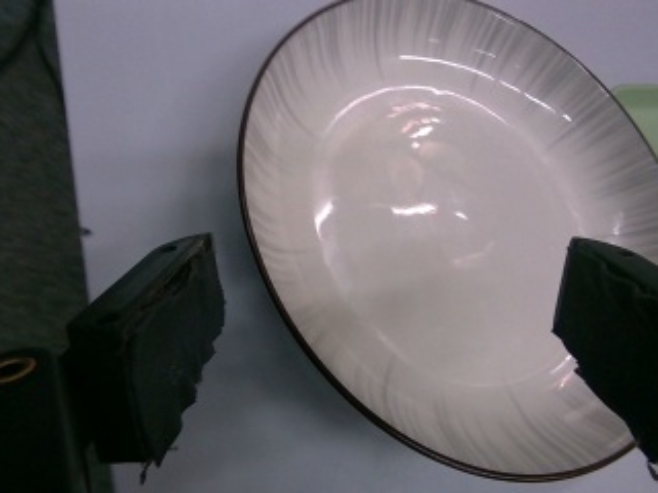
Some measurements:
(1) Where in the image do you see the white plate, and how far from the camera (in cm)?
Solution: column 461, row 233, 17.9 cm
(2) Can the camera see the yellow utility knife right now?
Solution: no
